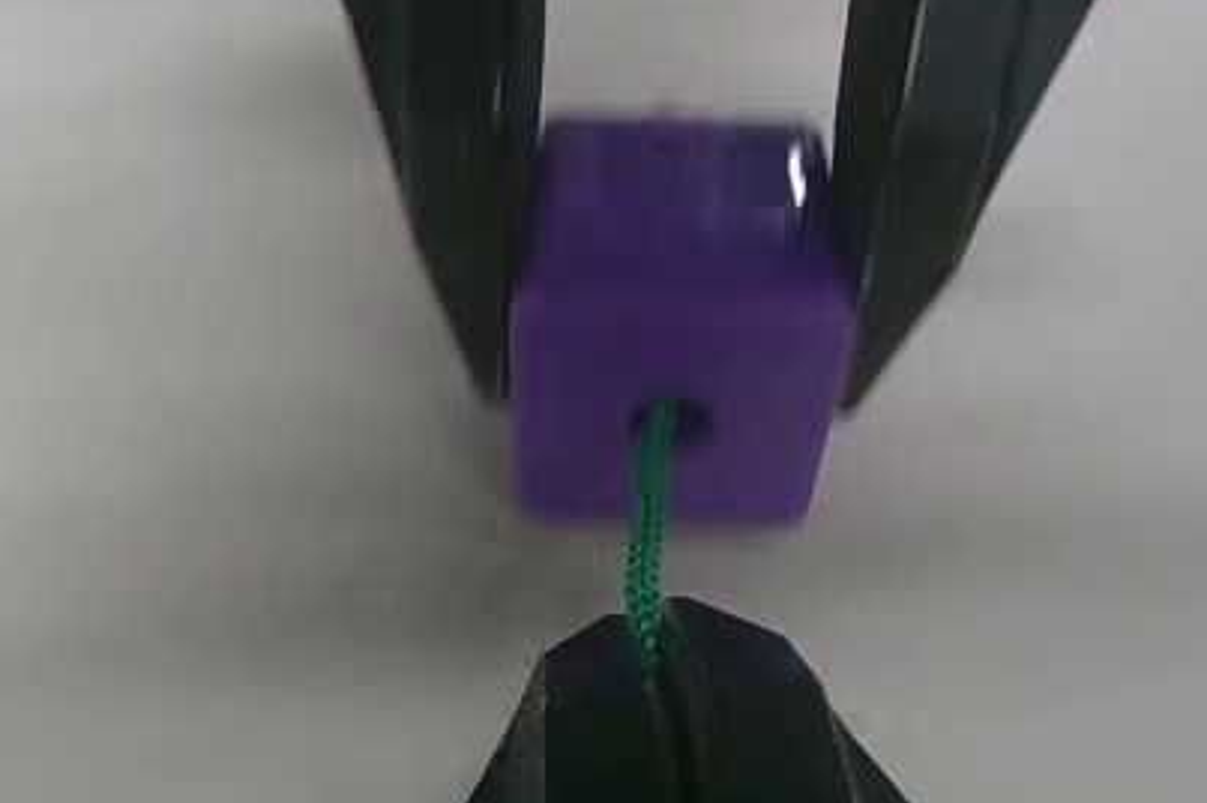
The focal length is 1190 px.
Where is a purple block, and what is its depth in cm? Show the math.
Pixel: (681, 274)
Opposite edges: (510, 322), (855, 322)
Size in pixels = 855 - 510 = 345 px
Actual size ≈ 2.9 cm
Depth = focal length · actual size / size in pixels = 1190 · 2.9 / 345 = 10.0 cm
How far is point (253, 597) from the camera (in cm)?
11.7
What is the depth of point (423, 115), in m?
0.088
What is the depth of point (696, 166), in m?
0.106
